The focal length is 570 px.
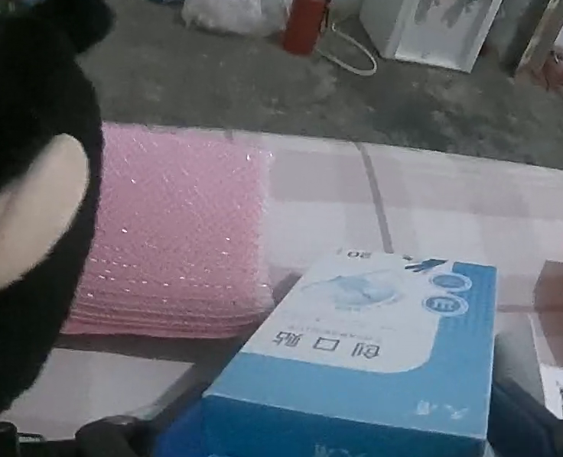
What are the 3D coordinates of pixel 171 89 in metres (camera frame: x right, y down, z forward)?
(-0.227, -0.284, 1.129)

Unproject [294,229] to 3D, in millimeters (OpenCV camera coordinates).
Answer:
(6, 1, 264)

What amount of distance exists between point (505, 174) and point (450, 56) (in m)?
1.149

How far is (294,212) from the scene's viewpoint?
27.2 centimetres

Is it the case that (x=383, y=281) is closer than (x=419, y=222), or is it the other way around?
(x=383, y=281)

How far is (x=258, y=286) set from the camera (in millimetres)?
208

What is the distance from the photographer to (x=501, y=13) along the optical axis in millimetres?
1338

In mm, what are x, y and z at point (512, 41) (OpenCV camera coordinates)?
(613, -517, 1400)

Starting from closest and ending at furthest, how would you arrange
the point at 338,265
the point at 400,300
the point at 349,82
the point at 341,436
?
the point at 341,436 < the point at 400,300 < the point at 338,265 < the point at 349,82

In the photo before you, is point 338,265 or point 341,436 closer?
point 341,436

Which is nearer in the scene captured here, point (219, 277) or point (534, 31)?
point (219, 277)

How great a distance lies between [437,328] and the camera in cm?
14.7

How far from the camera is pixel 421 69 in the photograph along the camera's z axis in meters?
1.378

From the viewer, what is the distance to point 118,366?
19.9 cm

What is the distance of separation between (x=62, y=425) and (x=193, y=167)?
11.3cm

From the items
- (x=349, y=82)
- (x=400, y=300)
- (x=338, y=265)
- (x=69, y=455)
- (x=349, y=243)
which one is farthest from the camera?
(x=349, y=82)

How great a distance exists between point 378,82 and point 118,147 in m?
1.134

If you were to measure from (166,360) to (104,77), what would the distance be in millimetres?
1034

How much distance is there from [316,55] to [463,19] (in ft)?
1.219

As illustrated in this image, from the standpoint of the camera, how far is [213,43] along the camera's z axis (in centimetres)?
128.4

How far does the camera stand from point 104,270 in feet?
0.639

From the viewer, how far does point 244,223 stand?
0.218 meters

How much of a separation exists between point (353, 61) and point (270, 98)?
29.8 cm
